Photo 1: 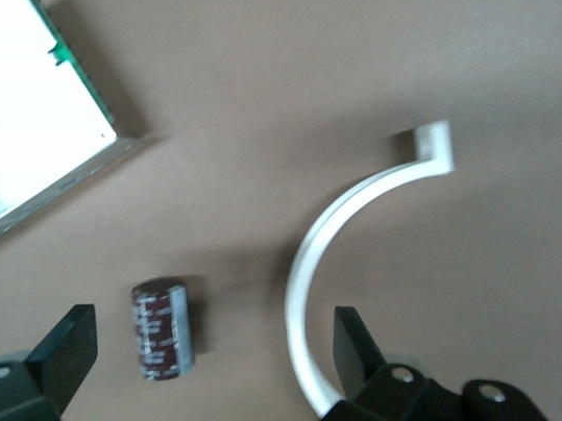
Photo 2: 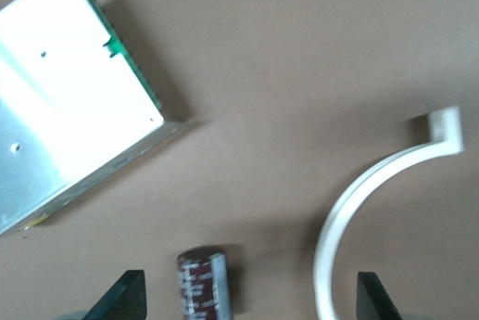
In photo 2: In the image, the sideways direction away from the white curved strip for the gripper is left.
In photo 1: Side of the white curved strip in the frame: right.
